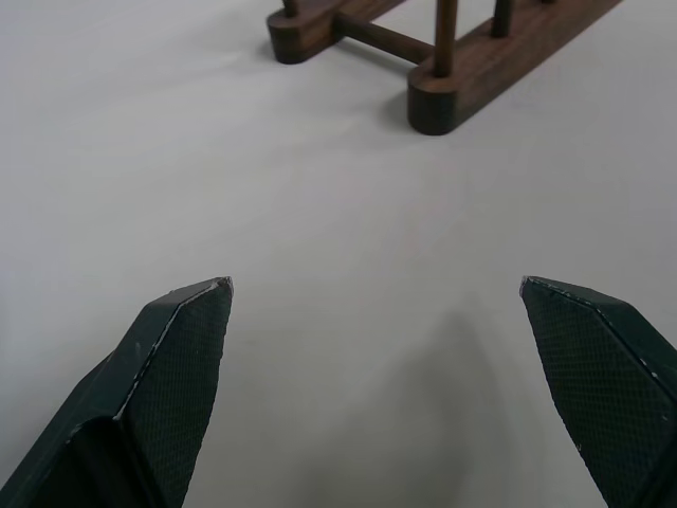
What is the Euclidean distance between pixel (553,386) and the rack at pixel (443,90)? (Unit: metres)
~0.113 metres
Along the viewing direction, how far away is pixel (553,386)? (Unit: metres)
Roughly 0.089 metres from the viewpoint.
Which is farther away in this picture, the rack at pixel (443,90) or pixel (409,307)?
That's the rack at pixel (443,90).
Tell me how far into the scene pixel (360,47) sits, measured from the camera. (Unit: metres)
Looks like 0.217 metres.
Camera-to-pixel (483,46) range? (Unit: metres)
0.174 metres.
how far is pixel (360,47) from pixel (483,46) in real life
(Unit: metres)
0.069 metres
camera-to-pixel (353,40) minus camera-to-pixel (204,391)? (Unit: metres)
0.140 metres, approximately.
What's the depth of pixel (151,399) in this frame? (Unit: metres)
Pixel (151,399) sits about 0.063 metres away.
